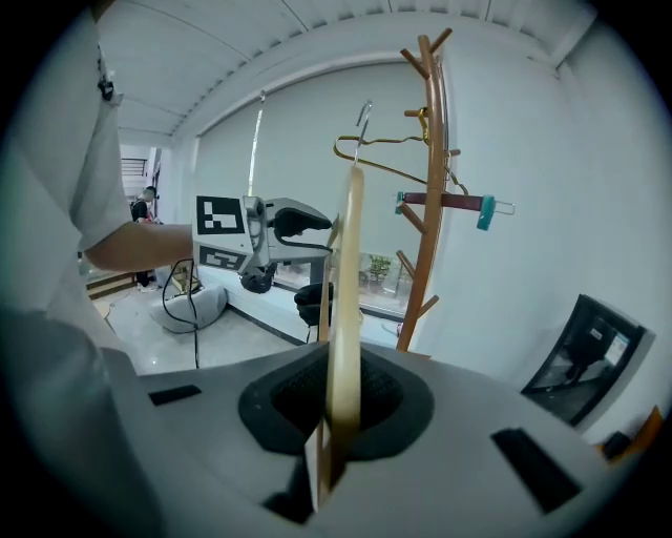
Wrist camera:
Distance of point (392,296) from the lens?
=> About 59.5 in.
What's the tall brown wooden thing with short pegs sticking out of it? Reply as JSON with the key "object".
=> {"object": "coat rack"}
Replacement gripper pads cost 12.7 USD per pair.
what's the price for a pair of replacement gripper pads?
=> A pair of replacement gripper pads costs 12.7 USD.
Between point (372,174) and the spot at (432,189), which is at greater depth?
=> Point (372,174).
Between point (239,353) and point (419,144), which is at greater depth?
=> Point (239,353).
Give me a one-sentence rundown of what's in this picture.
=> A fisheye view of a white room with a wooden coat rack holding hangers, a pale hanger seen edge-on up close, and a person's arm beside a second gripper device with black-and-white markers.
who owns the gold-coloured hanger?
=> Can't tell from the photo.
